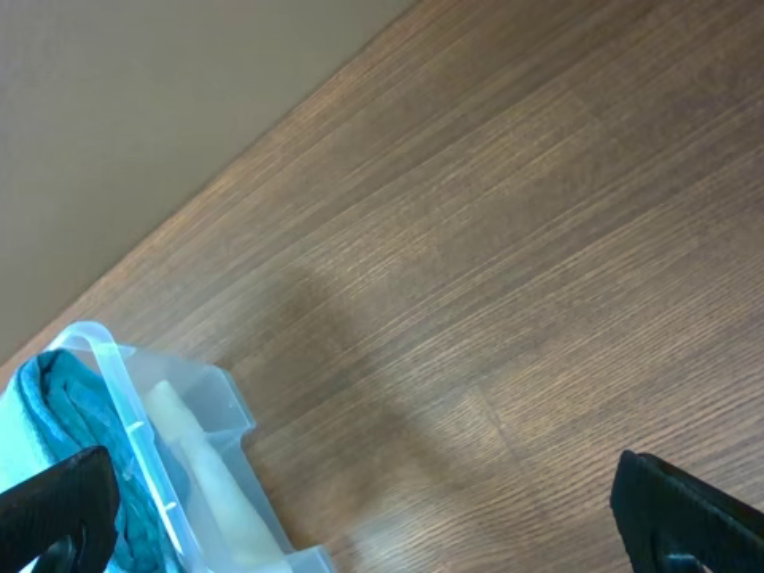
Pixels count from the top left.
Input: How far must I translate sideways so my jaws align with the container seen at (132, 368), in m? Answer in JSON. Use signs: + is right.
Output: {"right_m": -0.150}
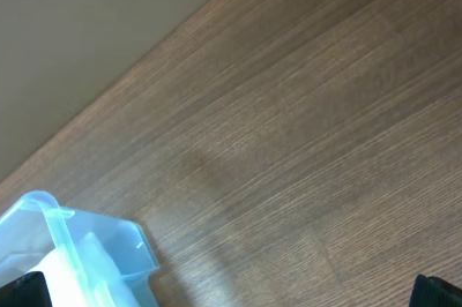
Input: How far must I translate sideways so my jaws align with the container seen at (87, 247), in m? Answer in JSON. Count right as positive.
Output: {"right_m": -0.127}
